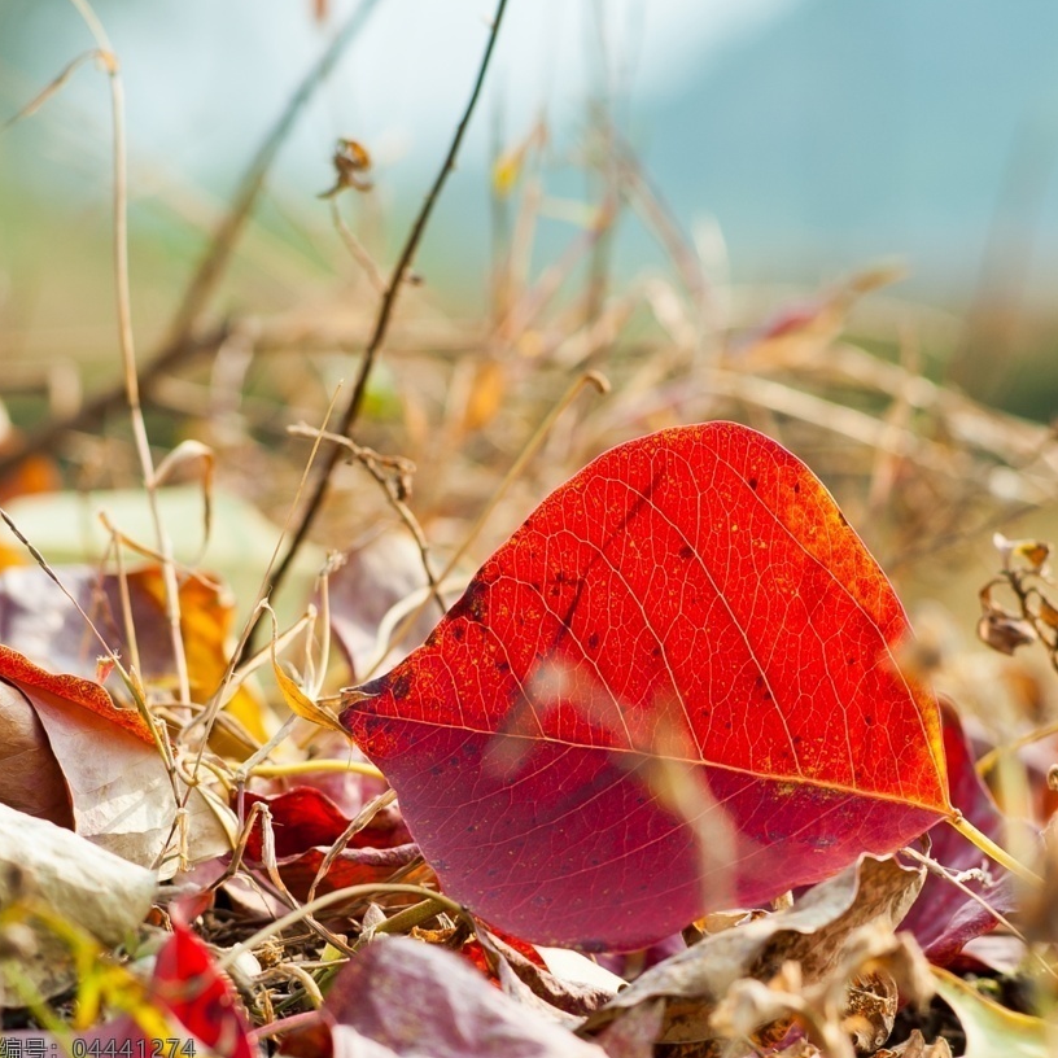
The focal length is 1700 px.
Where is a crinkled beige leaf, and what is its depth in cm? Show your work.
Location: (769, 947)
Edges: (585, 1027), (921, 871)
Size in the image = sqrt((921 - 585)^2 + (1027 - 871)^2) = 370 px
Real size ≈ 3.6 cm
Depth = focal length * real size / size in the image = 1700 * 3.6 / 370 = 16.5 cm
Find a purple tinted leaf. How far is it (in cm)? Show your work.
Location: (958, 856)
Edges: (949, 962), (956, 709)
Size in the image = sqrt((956 - 949)^2 + (962 - 709)^2) = 253 px
Real size ≈ 3.0 cm
Depth = focal length * real size / size in the image = 1700 * 3.0 / 253 = 20.2 cm
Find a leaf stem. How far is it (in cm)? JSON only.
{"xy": [1036, 879], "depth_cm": 17.5}
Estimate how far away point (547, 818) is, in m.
0.182
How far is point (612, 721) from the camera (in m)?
0.184
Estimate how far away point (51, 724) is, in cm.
18.6
